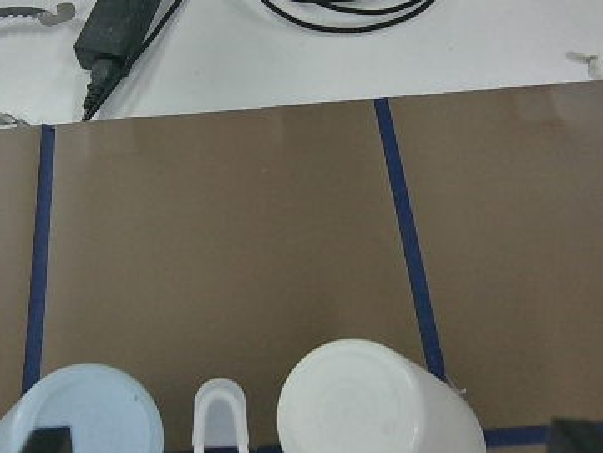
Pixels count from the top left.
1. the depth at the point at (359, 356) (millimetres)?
304 millimetres
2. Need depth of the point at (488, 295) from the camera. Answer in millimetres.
480 millimetres
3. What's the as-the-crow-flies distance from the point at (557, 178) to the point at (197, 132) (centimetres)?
24.1 centimetres
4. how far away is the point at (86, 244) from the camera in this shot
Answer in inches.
19.5 inches
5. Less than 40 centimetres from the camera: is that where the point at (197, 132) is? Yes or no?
no
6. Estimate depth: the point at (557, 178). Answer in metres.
0.517 metres
